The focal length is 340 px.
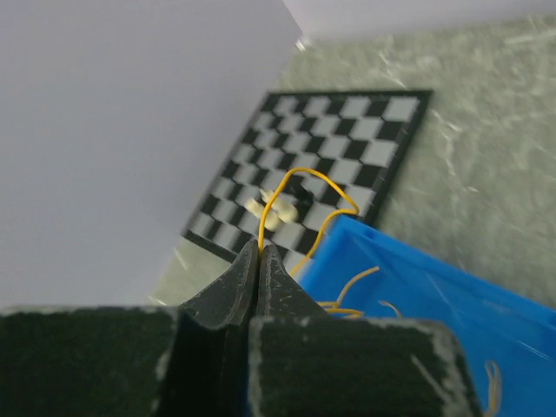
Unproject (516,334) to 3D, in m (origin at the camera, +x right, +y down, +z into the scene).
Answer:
(0.186, 0.096, 0.261)

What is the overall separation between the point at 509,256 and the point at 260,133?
416 mm

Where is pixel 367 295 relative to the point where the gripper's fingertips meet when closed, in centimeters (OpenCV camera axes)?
(10.4, 7.4, 21.6)

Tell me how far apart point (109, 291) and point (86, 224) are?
12.0cm

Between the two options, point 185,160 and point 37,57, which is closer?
point 37,57

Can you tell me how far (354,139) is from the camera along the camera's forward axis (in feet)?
1.550

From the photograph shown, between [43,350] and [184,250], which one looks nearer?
[43,350]

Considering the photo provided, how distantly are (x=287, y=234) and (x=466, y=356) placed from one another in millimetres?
242

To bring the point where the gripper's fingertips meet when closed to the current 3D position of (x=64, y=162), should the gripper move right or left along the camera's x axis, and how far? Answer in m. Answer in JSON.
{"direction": "left", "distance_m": 0.285}

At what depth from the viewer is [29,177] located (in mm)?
438

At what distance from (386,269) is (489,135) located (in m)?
0.199

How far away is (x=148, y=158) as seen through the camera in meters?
0.542

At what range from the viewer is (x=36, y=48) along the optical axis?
0.412m

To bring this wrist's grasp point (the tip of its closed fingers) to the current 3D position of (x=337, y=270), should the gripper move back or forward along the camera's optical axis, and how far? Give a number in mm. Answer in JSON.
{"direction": "forward", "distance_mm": 168}

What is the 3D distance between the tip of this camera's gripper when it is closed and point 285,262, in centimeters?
29.3

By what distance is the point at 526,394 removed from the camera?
0.268 meters

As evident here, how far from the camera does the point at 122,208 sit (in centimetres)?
53.1

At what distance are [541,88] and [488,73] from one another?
0.066 metres

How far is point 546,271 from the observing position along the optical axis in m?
0.298

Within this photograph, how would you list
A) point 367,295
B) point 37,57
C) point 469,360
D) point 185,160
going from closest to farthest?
1. point 469,360
2. point 367,295
3. point 37,57
4. point 185,160

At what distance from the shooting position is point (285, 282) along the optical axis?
0.323 feet

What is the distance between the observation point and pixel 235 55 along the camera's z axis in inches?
24.03

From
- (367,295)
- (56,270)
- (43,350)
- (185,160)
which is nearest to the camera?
(43,350)

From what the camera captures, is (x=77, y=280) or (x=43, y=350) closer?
(x=43, y=350)

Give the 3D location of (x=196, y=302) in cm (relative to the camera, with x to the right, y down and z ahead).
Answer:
(-2.0, 2.3, 8.4)

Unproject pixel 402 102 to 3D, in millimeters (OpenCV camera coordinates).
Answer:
(170, -147, 456)

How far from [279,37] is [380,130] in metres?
0.345
